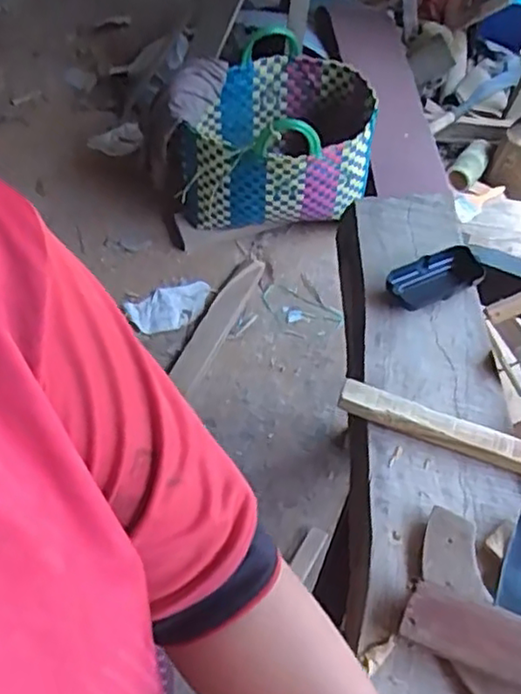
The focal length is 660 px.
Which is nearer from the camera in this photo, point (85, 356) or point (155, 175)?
point (85, 356)

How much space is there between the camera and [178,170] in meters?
1.66

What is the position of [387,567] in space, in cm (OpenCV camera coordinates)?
(11.3, 19.7, 59.2)

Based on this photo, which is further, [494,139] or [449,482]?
[494,139]

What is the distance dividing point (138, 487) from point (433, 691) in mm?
389

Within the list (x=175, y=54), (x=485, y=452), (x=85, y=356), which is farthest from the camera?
(x=175, y=54)

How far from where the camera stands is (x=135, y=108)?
2009 millimetres

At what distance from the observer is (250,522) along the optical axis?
340 mm

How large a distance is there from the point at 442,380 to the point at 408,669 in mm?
280

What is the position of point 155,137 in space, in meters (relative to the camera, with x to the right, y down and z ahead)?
(-0.264, -0.529, 1.663)

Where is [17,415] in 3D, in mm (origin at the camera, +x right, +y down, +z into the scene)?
(-78, 22, 211)

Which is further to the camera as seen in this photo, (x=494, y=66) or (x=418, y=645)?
(x=494, y=66)

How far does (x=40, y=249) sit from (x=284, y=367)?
4.467 ft

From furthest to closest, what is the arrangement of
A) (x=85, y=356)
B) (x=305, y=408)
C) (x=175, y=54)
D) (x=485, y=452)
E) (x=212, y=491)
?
(x=175, y=54) → (x=305, y=408) → (x=485, y=452) → (x=212, y=491) → (x=85, y=356)

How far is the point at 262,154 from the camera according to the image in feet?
4.82

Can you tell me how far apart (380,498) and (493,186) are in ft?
4.63

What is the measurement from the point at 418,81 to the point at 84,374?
6.426 feet

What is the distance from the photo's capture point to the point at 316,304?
5.453 feet

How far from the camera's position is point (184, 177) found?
65.79 inches

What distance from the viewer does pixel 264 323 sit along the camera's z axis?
1.64 m

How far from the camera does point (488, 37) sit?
199.9 centimetres

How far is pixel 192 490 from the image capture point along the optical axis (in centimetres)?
30.6

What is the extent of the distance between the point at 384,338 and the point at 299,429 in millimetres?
815
